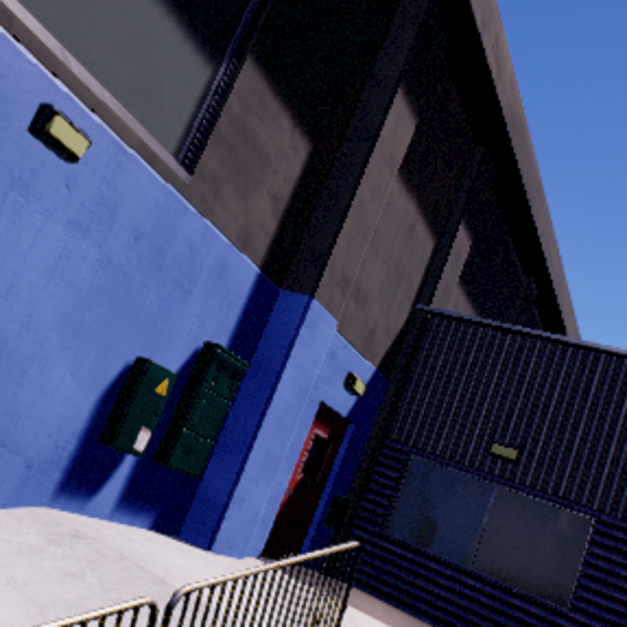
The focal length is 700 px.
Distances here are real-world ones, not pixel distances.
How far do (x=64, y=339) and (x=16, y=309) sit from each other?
0.66 metres

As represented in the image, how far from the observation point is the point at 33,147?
578 centimetres

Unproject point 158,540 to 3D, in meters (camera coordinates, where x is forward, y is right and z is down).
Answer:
(7.78, -1.78, 2.57)

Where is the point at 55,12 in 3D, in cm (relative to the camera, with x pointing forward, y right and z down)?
(584, -224, -260)

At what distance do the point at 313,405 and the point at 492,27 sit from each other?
21.7 ft

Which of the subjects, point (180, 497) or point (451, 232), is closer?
point (180, 497)

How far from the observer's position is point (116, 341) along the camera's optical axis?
7.13 m

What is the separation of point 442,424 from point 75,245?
25.9 feet

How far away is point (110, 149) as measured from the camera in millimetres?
6515

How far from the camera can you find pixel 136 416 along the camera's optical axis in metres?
7.33

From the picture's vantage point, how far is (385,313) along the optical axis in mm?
12066

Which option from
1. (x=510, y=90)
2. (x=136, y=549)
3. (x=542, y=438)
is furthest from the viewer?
(x=510, y=90)

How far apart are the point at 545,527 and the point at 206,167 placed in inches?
305

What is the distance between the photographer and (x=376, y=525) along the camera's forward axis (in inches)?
479

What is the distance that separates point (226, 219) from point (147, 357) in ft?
6.26

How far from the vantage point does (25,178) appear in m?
5.77

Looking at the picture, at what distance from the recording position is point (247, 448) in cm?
890

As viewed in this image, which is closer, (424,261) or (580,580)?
(580,580)

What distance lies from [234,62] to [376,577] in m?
8.49

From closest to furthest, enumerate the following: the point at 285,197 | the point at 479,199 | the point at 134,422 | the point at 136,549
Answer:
the point at 136,549 → the point at 134,422 → the point at 285,197 → the point at 479,199

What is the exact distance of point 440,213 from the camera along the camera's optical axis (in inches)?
519

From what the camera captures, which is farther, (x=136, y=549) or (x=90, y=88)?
(x=136, y=549)

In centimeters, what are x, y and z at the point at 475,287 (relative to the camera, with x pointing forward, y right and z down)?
(1585, 348, -59)
